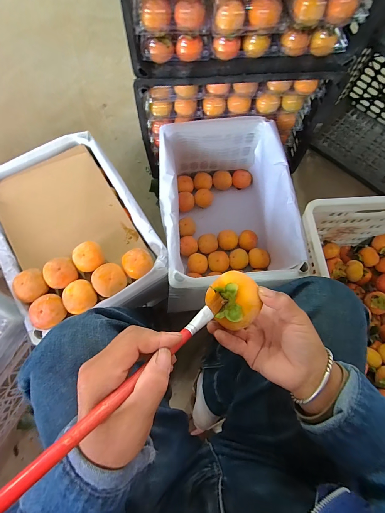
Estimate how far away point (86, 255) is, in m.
0.481
